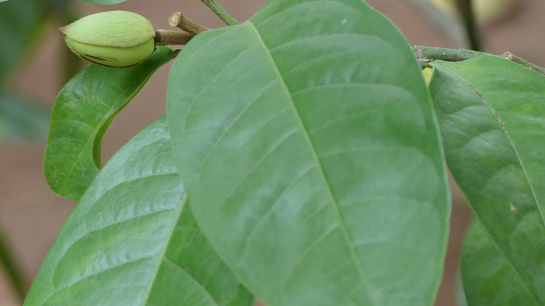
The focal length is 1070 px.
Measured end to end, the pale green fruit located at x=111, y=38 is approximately 2.9 centimetres.
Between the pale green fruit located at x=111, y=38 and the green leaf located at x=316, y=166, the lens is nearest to the green leaf.
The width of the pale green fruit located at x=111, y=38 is 1.8 centimetres.
